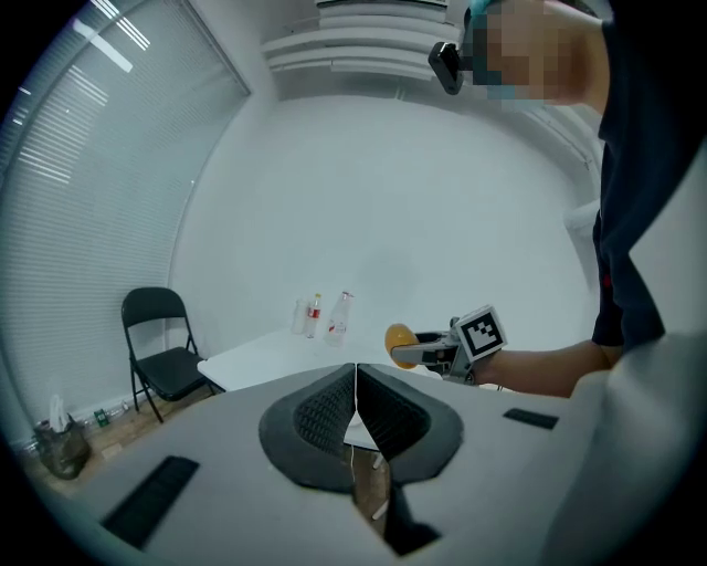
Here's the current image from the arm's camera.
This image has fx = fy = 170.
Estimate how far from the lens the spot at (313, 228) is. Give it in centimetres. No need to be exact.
Approx. 95 cm.
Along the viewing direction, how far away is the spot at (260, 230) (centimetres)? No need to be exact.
Approx. 99 cm.
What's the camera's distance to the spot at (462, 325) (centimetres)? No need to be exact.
Approx. 24 cm.
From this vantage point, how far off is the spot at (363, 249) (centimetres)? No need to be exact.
Approx. 92 cm.
